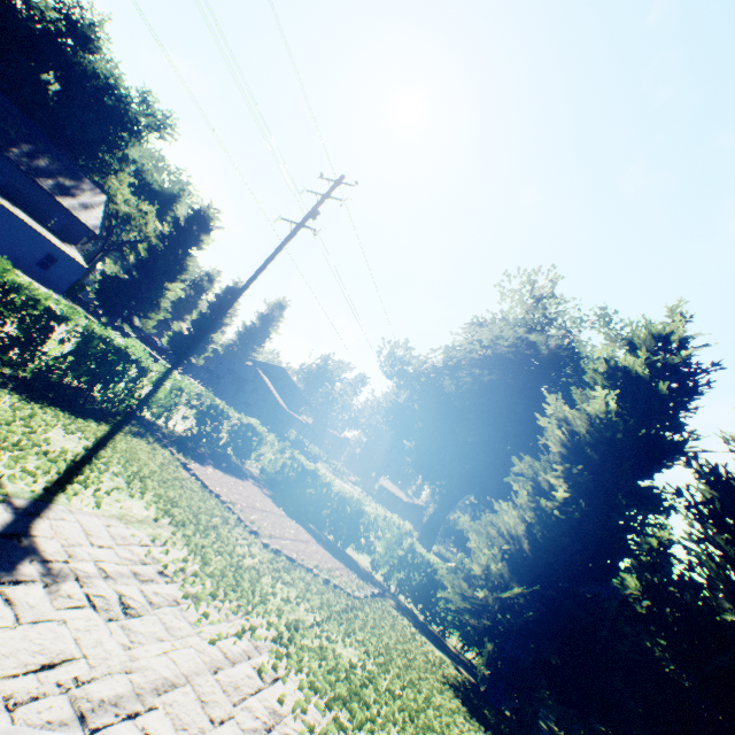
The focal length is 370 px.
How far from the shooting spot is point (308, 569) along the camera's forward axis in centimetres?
880

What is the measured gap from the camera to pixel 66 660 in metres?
2.95

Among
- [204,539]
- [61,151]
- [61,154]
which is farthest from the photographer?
[61,151]

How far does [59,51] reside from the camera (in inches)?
1651

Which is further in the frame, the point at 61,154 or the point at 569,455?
the point at 61,154

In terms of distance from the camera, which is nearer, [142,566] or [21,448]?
[142,566]

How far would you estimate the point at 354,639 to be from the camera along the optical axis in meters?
6.99

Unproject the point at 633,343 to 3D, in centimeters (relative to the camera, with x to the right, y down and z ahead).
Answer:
(840, -74, 1161)

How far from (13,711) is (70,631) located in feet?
2.82

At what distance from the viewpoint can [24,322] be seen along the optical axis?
25.6 ft

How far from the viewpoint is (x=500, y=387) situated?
966 inches

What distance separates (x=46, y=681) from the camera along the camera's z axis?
2.71 m

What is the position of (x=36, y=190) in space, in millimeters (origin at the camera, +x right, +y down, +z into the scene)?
(-30287, -16219, 33594)

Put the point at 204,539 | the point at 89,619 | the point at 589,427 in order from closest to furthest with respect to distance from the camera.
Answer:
the point at 89,619
the point at 204,539
the point at 589,427

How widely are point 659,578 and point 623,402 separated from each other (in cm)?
453

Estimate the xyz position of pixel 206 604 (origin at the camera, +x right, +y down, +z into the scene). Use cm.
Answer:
(-215, 317, 491)

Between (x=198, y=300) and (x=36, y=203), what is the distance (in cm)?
4622

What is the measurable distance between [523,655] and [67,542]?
10209 mm

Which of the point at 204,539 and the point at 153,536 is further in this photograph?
the point at 204,539

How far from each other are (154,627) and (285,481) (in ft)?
37.0

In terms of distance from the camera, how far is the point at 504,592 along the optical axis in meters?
8.73

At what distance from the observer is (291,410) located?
5991cm

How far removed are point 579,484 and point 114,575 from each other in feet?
32.1
